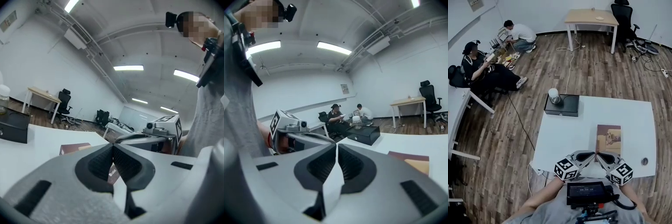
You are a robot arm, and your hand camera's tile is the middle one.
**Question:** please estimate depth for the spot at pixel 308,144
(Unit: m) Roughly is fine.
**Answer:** 0.1 metres

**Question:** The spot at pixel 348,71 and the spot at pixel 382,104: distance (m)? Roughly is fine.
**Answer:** 2.7 metres

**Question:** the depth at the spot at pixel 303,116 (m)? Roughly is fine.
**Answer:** 2.4 metres

